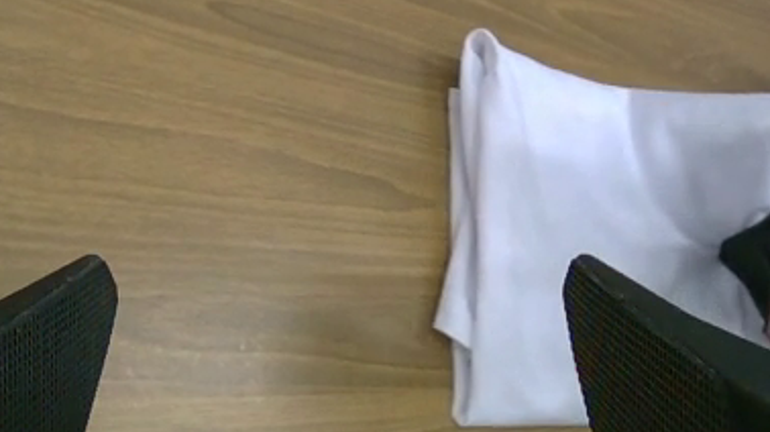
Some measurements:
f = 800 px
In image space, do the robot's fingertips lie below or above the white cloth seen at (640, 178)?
The robot's fingertips appear below the white cloth seen at (640, 178) in the camera image.
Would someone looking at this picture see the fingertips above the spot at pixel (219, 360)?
Yes.
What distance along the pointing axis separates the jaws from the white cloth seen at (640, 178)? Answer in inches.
Roughly 8.8in.
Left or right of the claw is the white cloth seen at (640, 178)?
Right, as far as I can tell.
